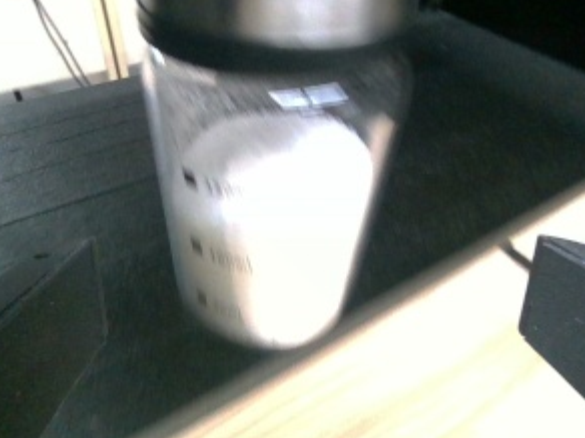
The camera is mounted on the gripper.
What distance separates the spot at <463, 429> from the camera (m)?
From the lens, the spot at <463, 429> is about 0.269 m away.
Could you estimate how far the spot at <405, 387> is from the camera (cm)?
Looking through the camera, the spot at <405, 387> is about 28.7 cm away.
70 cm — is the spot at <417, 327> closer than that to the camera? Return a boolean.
True
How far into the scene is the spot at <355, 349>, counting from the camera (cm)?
Measured from the camera, the spot at <355, 349> is 30.4 cm away.
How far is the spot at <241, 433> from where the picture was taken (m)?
From the viewpoint of this photo, the spot at <241, 433> is 0.256 m away.
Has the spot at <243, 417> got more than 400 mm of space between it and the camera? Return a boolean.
False
